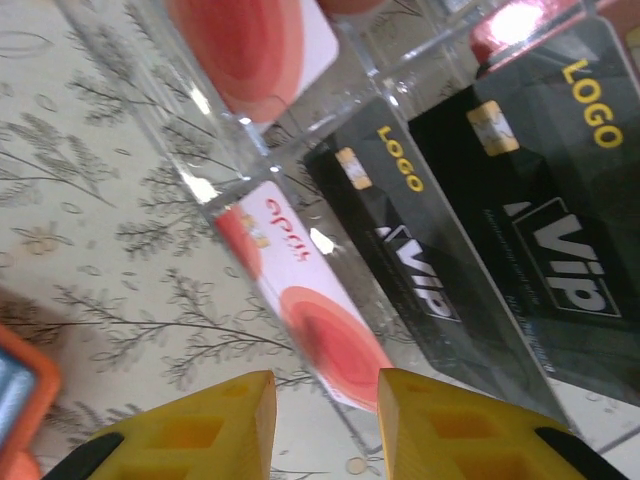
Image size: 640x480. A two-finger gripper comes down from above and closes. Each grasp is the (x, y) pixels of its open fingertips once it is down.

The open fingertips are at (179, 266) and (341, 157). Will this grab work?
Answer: Yes

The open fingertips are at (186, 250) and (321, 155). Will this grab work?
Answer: Yes

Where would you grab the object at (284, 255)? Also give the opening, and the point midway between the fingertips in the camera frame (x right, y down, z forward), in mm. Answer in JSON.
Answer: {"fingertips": [[226, 323], [397, 259]], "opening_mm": 64, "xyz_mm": [-3, 18, 137]}

